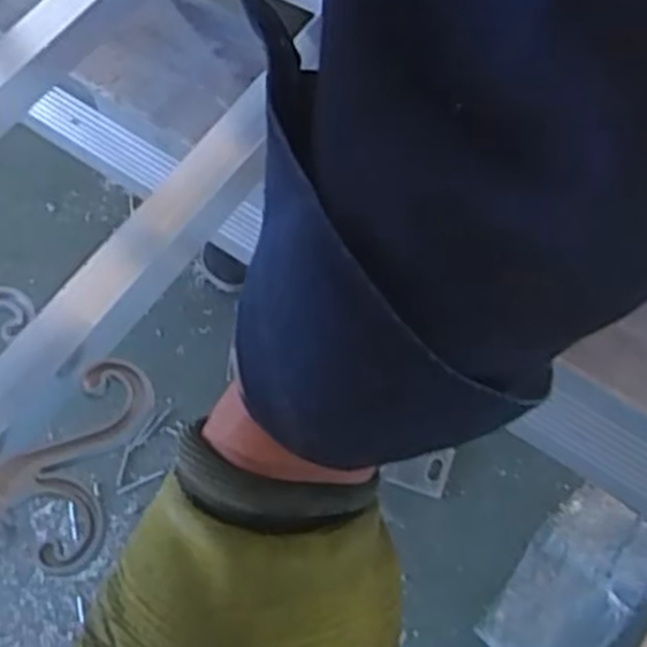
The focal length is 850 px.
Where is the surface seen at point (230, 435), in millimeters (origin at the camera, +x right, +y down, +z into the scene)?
(-29, 35, 267)

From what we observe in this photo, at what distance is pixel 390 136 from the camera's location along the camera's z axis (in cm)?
20.1

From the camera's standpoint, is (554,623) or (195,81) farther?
(554,623)

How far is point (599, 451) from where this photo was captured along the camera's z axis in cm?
46.2

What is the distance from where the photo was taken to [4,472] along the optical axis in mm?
344

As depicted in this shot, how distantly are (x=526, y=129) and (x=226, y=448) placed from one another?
14.1cm

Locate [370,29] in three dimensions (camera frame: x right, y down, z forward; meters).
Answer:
(0.011, -0.068, 0.201)

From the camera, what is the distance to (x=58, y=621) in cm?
77.5

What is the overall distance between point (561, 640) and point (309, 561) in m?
0.55

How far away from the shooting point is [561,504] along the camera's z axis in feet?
2.57

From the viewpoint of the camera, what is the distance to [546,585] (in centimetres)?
75.5

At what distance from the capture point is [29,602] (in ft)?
2.57

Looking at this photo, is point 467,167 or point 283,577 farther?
point 283,577

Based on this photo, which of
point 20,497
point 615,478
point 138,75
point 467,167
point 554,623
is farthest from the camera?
point 554,623

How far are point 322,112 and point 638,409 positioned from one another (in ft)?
0.87

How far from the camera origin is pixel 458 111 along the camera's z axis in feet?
0.61

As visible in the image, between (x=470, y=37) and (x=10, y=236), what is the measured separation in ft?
2.89

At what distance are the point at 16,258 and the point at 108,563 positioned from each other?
14.59 inches

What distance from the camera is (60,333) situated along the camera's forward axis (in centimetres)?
37.5

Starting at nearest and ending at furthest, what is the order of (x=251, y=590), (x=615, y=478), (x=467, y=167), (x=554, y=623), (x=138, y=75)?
(x=467, y=167) < (x=251, y=590) < (x=615, y=478) < (x=138, y=75) < (x=554, y=623)

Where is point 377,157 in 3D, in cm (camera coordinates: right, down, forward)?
(1.3, -3.9, 20.3)

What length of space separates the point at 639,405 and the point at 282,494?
0.22m

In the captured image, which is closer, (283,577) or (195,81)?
(283,577)
